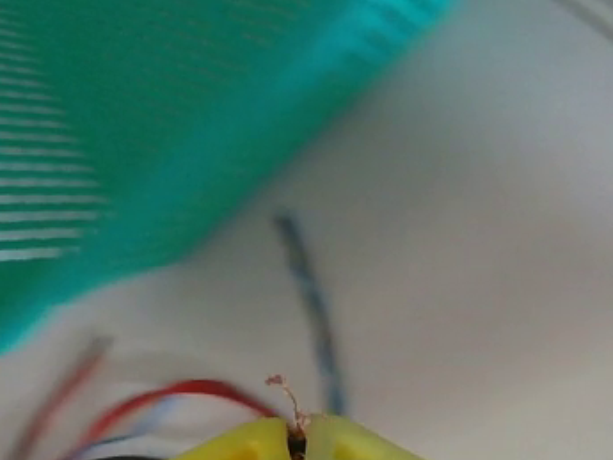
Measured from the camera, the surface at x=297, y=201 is thirty-two centimetres away.
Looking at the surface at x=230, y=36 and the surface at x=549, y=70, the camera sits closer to the surface at x=549, y=70.
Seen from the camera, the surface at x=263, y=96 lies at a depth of twenty centimetres.
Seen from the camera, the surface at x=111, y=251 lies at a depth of twenty-three centimetres.
